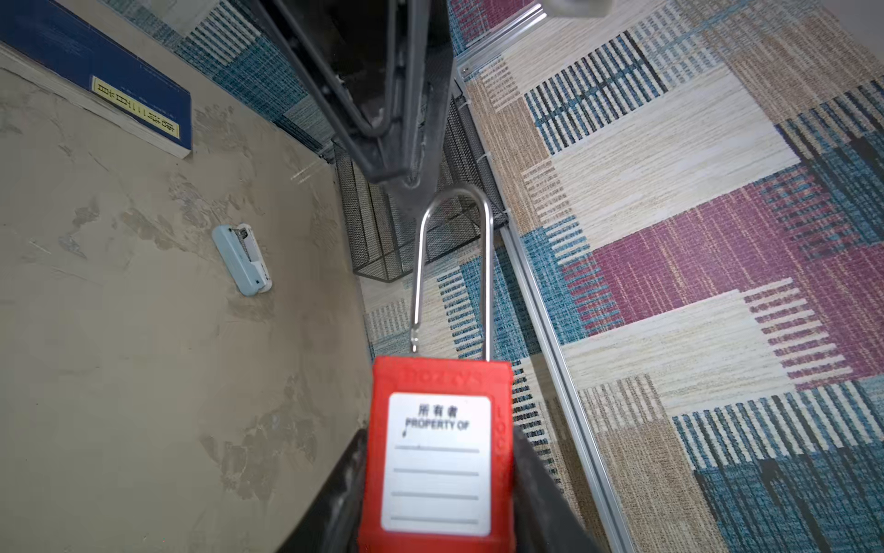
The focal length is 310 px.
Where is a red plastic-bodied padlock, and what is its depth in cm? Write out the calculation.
Pixel: (437, 503)
Endpoints: (373, 369), (511, 369)
Apparent size = 511 - 373 = 138 px
Actual size: about 3.6 cm
Distance from the camera = focal length * actual size / apparent size = 310 * 3.6 / 138 = 8.1 cm
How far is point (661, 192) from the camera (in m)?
0.535
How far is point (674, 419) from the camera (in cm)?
47.9
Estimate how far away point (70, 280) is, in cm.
30.8
